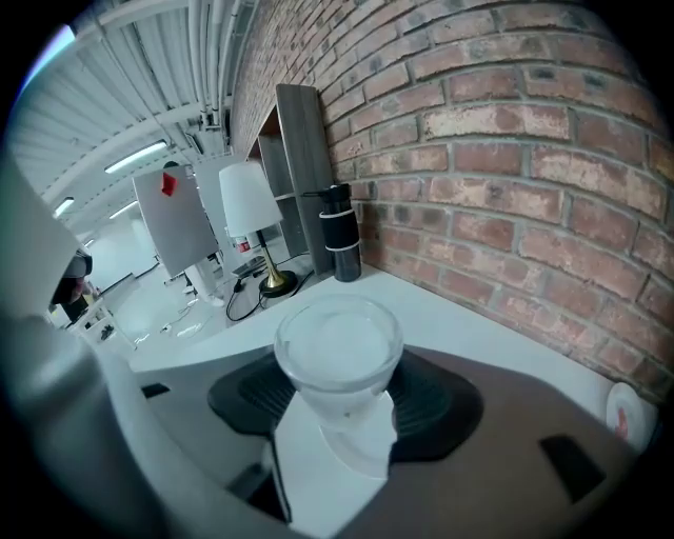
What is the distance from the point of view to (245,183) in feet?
1.078

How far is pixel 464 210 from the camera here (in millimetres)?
223

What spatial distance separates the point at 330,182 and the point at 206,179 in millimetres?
1374

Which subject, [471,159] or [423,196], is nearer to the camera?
[471,159]

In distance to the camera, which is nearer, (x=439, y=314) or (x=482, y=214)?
(x=482, y=214)

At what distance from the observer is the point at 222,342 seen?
0.997 feet

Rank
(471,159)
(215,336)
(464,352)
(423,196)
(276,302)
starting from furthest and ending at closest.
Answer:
(276,302)
(215,336)
(423,196)
(464,352)
(471,159)

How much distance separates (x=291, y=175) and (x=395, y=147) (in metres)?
0.274

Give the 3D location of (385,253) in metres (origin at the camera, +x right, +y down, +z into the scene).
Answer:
(0.126, -0.040, 0.428)

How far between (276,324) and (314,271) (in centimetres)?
24.7

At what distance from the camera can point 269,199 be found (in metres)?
0.376

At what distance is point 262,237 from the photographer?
0.439 metres

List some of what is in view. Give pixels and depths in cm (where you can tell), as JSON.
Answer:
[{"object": "black bottle", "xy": [340, 231], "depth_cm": 36.7}, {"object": "frosted white cup", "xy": [338, 343]}, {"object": "brick wall", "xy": [504, 159]}]

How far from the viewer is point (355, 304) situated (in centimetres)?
8.9

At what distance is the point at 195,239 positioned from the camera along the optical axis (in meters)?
1.100

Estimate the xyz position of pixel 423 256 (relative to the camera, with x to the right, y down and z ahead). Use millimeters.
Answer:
(187, -25, 332)

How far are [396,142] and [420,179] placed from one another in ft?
0.306

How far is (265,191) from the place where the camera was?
36.6 cm
